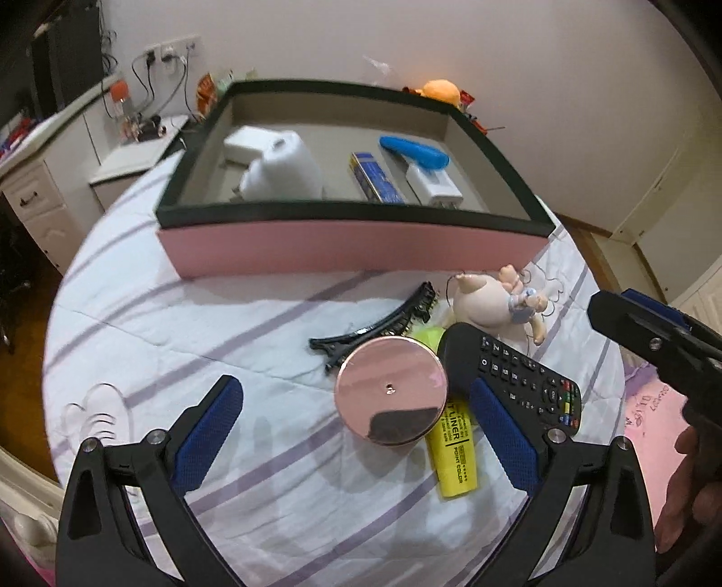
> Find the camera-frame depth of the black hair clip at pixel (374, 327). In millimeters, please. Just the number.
162
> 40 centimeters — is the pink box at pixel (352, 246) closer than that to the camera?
yes
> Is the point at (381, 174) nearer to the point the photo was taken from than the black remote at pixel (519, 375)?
no
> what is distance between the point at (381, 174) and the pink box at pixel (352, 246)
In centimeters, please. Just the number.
9.5
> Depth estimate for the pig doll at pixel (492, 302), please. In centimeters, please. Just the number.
15.2
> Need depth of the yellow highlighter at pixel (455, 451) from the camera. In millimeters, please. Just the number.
128
